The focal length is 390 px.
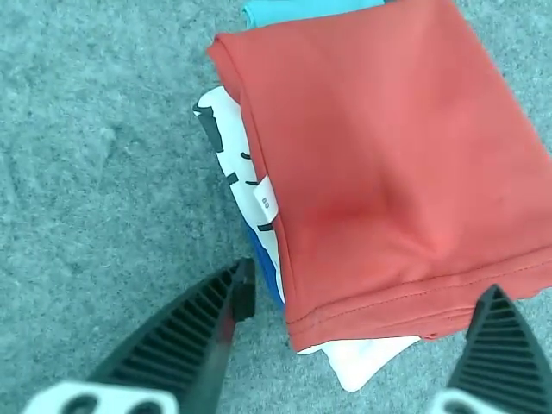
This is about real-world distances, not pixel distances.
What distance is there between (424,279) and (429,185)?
4.5 cm

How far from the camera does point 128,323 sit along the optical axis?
22.5cm

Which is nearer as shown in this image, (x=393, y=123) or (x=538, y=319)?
(x=393, y=123)

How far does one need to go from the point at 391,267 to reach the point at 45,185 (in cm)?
19.1

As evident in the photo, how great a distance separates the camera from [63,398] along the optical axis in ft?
0.226

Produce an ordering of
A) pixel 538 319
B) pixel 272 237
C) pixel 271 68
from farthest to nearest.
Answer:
pixel 538 319 → pixel 272 237 → pixel 271 68

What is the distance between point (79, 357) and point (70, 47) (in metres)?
0.176

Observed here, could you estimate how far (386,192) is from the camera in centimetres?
18.3

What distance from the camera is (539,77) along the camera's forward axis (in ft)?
1.031

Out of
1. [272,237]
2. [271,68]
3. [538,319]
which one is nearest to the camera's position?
[271,68]

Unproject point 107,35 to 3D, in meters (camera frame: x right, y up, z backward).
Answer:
(-0.104, 0.101, -0.229)

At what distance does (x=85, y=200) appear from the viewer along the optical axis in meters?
0.222

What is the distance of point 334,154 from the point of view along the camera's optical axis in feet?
0.591

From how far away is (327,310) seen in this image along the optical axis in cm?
18.0

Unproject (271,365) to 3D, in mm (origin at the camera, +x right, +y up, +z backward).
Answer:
(-8, -100, -247)

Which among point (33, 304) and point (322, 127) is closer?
point (322, 127)

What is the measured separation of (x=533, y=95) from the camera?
31.2 cm

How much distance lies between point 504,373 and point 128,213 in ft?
0.664

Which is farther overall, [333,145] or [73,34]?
[73,34]

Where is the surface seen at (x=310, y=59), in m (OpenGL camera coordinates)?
(0.013, 0.070, -0.184)

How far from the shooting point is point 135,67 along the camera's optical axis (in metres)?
0.232

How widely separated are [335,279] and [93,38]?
0.636ft

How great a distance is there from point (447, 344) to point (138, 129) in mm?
256
